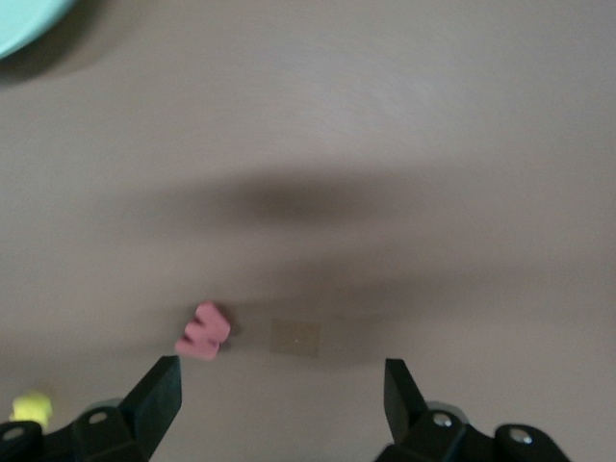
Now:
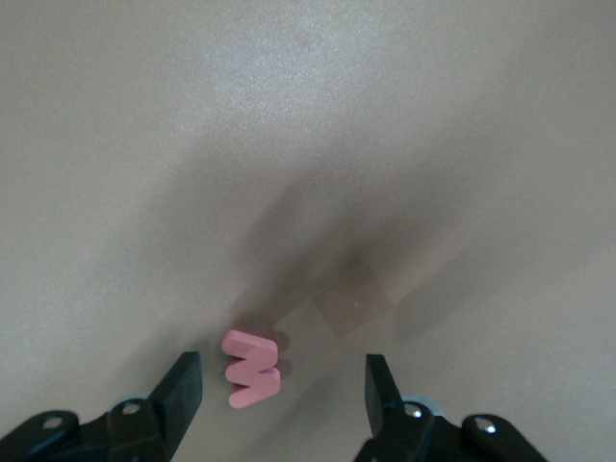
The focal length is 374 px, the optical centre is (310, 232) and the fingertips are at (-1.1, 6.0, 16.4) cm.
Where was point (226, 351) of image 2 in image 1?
[196, 314]
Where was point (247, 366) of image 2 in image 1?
[203, 331]
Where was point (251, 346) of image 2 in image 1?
[214, 321]
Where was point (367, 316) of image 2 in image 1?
[298, 351]
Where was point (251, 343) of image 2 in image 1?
[216, 318]
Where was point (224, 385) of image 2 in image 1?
[179, 330]
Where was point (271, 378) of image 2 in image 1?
[212, 349]
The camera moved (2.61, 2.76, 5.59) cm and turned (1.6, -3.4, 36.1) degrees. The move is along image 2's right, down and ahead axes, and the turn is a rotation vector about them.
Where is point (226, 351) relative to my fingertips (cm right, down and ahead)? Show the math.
Match in image 1: (196, 314)
Lens distortion: small
With the camera's turn undone = (196, 314) rotated by (-1.6, 3.4, -36.1) degrees = (290, 368)
Disparity in x = 290 - 226 = 64 px
Pixels from centre = 290 - 310 = -20 px
Depth = (focal length * move right - pixels from centre * move ahead) / disparity = (374 * 2.61 - (-20) * 5.59) / 64 = (976.14 - (-111.8)) / 64 = 1087.94 / 64 = 17.0 cm
Right of the camera = (x - centre x) * depth / focal length = (226 - 310) * 17.0 / 374 = -3.8 cm
Down from the camera = (y - centre y) * depth / focal length = (351 - 232) * 17.0 / 374 = 5.4 cm
Offset = (right, down, depth) - fingertips = (-3.8, 5.4, 17.0) - (-1.1, 6.0, 16.4) = (-2.7, -0.6, 0.6) cm
Between the fingers? maybe
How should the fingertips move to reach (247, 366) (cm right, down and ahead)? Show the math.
Match in image 1: (203, 331)
Lens distortion: small
With the camera's turn undone = (203, 331) rotated by (-1.6, 3.4, -36.1) degrees = (306, 378)
Disparity in x = 306 - 247 = 59 px
Pixels from centre = 306 - 310 = -4 px
Depth = (focal length * move right - pixels from centre * move ahead) / disparity = (374 * 2.61 - (-4) * 5.59) / 59 = (976.14 - (-22.36)) / 59 = 998.5 / 59 = 16.9 cm
Right of the camera = (x - centre x) * depth / focal length = (247 - 310) * 16.9 / 374 = -2.8 cm
Down from the camera = (y - centre y) * depth / focal length = (366 - 232) * 16.9 / 374 = 6.1 cm
Offset = (right, down, depth) - fingertips = (-2.8, 6.1, 16.9) - (-1.1, 6.0, 16.4) = (-1.7, 0.1, 0.5) cm
Between the fingers? maybe
